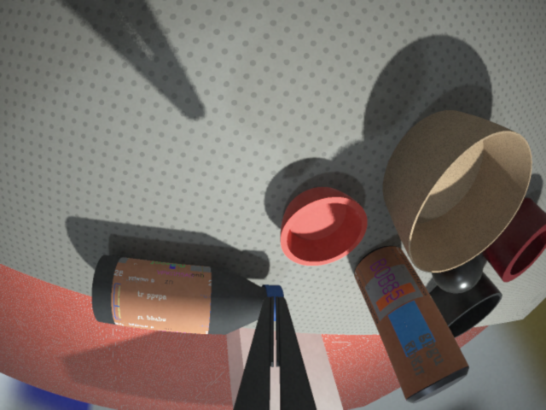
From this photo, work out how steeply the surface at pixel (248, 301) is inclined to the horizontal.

approximately 60°

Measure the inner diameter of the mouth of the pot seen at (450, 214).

approximately 12 cm

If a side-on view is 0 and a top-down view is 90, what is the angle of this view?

approximately 52°

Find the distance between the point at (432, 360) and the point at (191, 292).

approximately 17 cm

